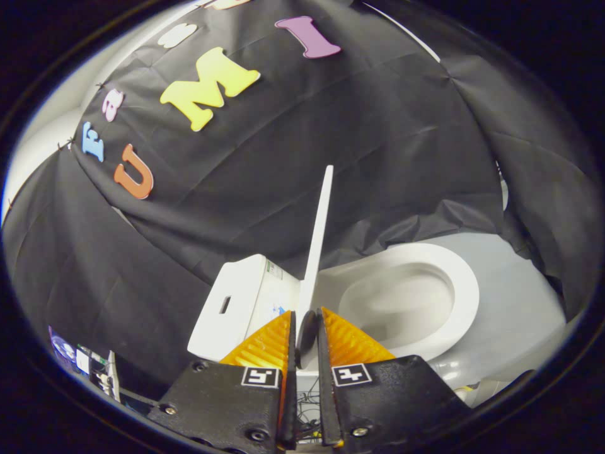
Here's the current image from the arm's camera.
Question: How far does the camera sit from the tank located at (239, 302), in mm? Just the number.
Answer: 450

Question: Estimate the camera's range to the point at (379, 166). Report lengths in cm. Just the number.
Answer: 87.0

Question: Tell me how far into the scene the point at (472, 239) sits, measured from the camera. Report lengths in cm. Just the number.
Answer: 71.5

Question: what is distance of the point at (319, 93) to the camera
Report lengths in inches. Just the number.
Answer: 25.1

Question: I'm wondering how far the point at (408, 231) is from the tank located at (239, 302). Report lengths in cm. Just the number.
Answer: 101.4

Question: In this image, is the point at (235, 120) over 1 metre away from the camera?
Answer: No

